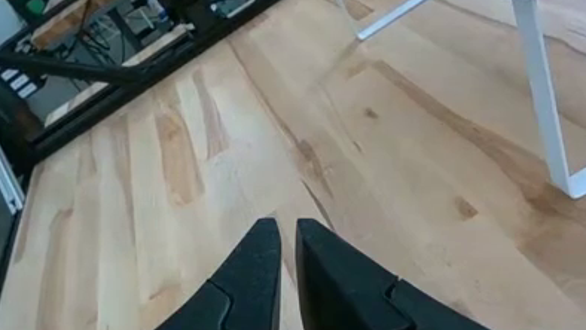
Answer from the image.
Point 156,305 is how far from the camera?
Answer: 40.6 cm
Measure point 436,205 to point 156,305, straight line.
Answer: 24.3 cm
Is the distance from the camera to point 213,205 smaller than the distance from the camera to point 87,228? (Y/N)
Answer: Y
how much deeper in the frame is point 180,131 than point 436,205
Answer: 25.2 cm
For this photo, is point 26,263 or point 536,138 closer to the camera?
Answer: point 536,138
